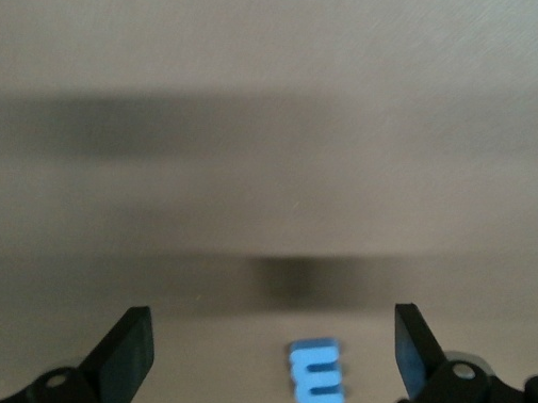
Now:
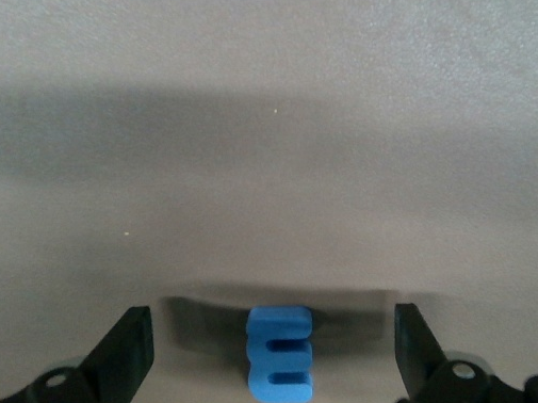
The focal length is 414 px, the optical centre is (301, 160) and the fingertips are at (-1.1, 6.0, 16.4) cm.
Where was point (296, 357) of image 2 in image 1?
[329, 375]
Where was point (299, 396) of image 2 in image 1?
[334, 402]
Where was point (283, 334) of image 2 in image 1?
[318, 361]
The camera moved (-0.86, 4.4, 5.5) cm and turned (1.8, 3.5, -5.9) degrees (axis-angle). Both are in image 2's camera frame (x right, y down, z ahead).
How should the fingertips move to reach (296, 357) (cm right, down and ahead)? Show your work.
Match in image 1: (329, 375)
Lens distortion: small
Corrected for the turn = (329, 375) rotated by (-1.8, -3.5, 5.9) degrees = (281, 392)
Shift in y = 392 - 357 = 35 px
Pixels from centre = 392 - 160 = 232 px
Depth = (focal length * move down - pixels from centre * move ahead) / shift = (414 * 4.4 - 232 * 5.5) / 35 = (1821.6 - 1276) / 35 = 545.6 / 35 = 15.6 cm
Right of the camera = (x - centre x) * depth / focal length = (296 - 301) * 15.6 / 414 = -0.2 cm
Down from the camera = (y - centre y) * depth / focal length = (357 - 160) * 15.6 / 414 = 7.4 cm
From the fingertips = (right, down, depth) - fingertips = (-0.2, 7.4, 15.6) - (-1.1, 6.0, 16.4) = (0.9, 1.4, -0.8) cm
Would closing now pinch that exact spot? maybe
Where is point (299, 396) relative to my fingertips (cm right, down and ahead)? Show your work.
Match in image 1: (334, 402)
Lens distortion: small
Corrected for the turn = (334, 402) rotated by (-1.8, -3.5, 5.9) degrees = (283, 420)
Shift in y = 420 - 396 = 24 px
Pixels from centre = 420 - 160 = 260 px
Depth = (focal length * move down - pixels from centre * move ahead) / shift = (414 * 4.4 - 260 * 5.5) / 24 = (1821.6 - 1430) / 24 = 391.6 / 24 = 16.3 cm
Right of the camera = (x - centre x) * depth / focal length = (299 - 301) * 16.3 / 414 = -0.1 cm
Down from the camera = (y - centre y) * depth / focal length = (396 - 160) * 16.3 / 414 = 9.3 cm
From the fingertips = (right, down, depth) - fingertips = (-0.1, 9.3, 16.3) - (-1.1, 6.0, 16.4) = (1.0, 3.3, -0.1) cm
Would closing now pinch that exact spot? no
